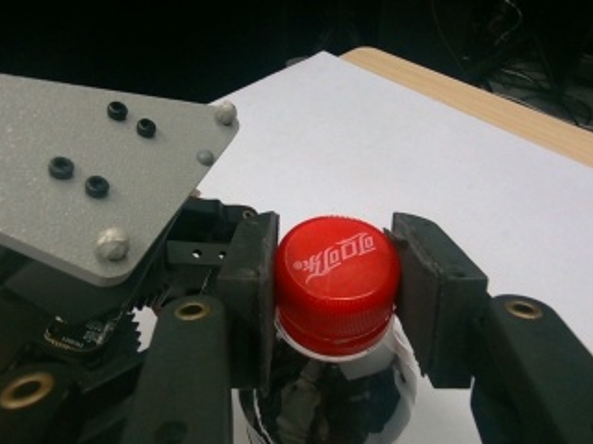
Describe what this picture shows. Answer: A dark robotic gripper holds a bottle by its red cap above a white sheet on a light wooden surface, with a grey metal plate at the left.
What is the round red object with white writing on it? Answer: It is a bottle cap.
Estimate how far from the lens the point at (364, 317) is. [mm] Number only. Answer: 99
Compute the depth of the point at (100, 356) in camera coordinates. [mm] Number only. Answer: 92
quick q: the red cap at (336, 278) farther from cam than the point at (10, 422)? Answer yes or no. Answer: yes
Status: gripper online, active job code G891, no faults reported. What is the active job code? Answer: The active job code is G891.
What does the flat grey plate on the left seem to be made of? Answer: It seems to be made of metal.
